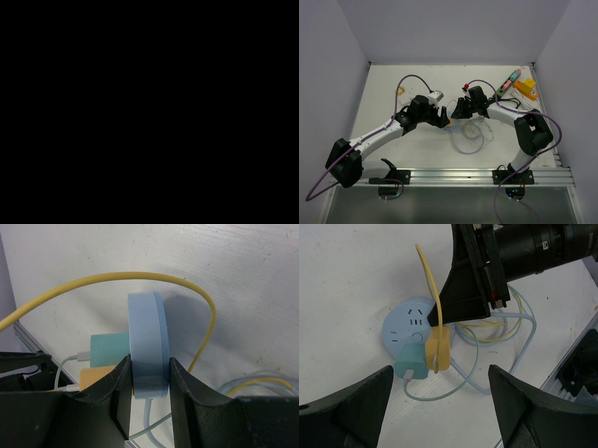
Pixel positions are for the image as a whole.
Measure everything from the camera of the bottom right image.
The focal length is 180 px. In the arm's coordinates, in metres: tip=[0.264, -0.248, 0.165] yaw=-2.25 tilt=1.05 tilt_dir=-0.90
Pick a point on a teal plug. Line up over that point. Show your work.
Teal plug: pixel (411, 361)
Where the gripper would land: (420, 368)
Gap right in the image ≈ -0.011 m
Gap up in the image ≈ 0.008 m
Image right, in the arm's axes = (cos(yaw), sin(yaw)) = (cos(-2.25), sin(-2.25)) = (-0.628, -0.778)
Image up, in the arm's axes = (-sin(yaw), cos(yaw)) = (0.778, -0.628)
Move = gap right · image right + gap up · image up = -0.011 · (-0.628, -0.778) + 0.008 · (0.778, -0.628) = (0.013, 0.004) m
Target = tip + move = (0.264, -0.248) + (0.013, 0.004) = (0.277, -0.244) m
Distance to move = √(0.013² + 0.004²) = 0.014 m
Lined up to begin with (within 0.02 m)? 0.014 < 0.02, so yes
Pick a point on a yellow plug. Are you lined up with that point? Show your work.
Yellow plug: pixel (438, 352)
Where the gripper would land: (420, 368)
Gap right in the image ≈ 0.015 m
Gap up in the image ≈ 0.018 m
Image right, in the arm's axes = (cos(yaw), sin(yaw)) = (cos(-2.25), sin(-2.25)) = (-0.628, -0.778)
Image up, in the arm's axes = (-sin(yaw), cos(yaw)) = (0.778, -0.628)
Move = gap right · image right + gap up · image up = 0.015 · (-0.628, -0.778) + 0.018 · (0.778, -0.628) = (0.005, -0.023) m
Target = tip + move = (0.264, -0.248) + (0.005, -0.023) = (0.269, -0.271) m
Distance to move = √(0.005² + (-0.023)²) = 0.024 m
Lined up (within 0.02 m)? 0.024 ≥ 0.02, so no
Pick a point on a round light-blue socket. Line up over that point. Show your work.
Round light-blue socket: pixel (408, 329)
Where the gripper would land: (420, 368)
Gap right in the image ≈ -0.012 m
Gap up in the image ≈ 0.050 m
Image right, in the arm's axes = (cos(yaw), sin(yaw)) = (cos(-2.25), sin(-2.25)) = (-0.628, -0.778)
Image up, in the arm's axes = (-sin(yaw), cos(yaw)) = (0.778, -0.628)
Move = gap right · image right + gap up · image up = -0.012 · (-0.628, -0.778) + 0.050 · (0.778, -0.628) = (0.046, -0.022) m
Target = tip + move = (0.264, -0.248) + (0.046, -0.022) = (0.310, -0.270) m
Distance to move = √(0.046² + (-0.022)²) = 0.051 m
Lined up to begin with (within 0.02 m)? 0.051 ≥ 0.02, so no
